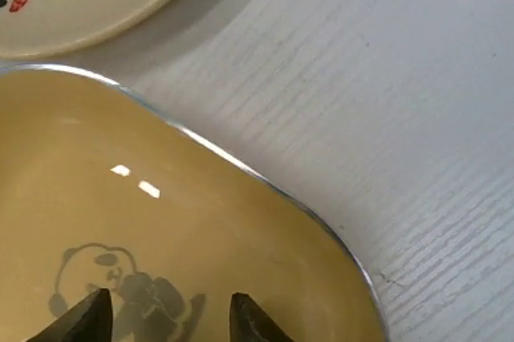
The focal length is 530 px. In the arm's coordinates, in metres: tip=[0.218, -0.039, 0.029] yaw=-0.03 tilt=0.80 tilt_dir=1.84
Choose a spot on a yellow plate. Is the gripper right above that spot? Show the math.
Yellow plate: pixel (18, 187)
Spot straight below the gripper: (180, 299)
Error right in the picture ≈ -0.053 m
Error up in the picture ≈ 0.033 m
Picture right, in the arm's axes = (cos(yaw), sin(yaw)) = (cos(-0.03), sin(-0.03)) = (1.000, -0.030)
Picture up, in the arm's axes = (-sin(yaw), cos(yaw)) = (0.030, 1.000)
Move = error right * picture right + error up * picture up = -0.053 * (1.000, -0.030) + 0.033 * (0.030, 1.000) = (-0.052, 0.035) m
New position = tip + move = (0.218, -0.039) + (-0.052, 0.035) = (0.166, -0.004) m
Distance to move = sqrt((-0.052)^2 + 0.035^2) = 0.063 m
Lined up (within 0.02 m)? 0.063 >= 0.02, so no
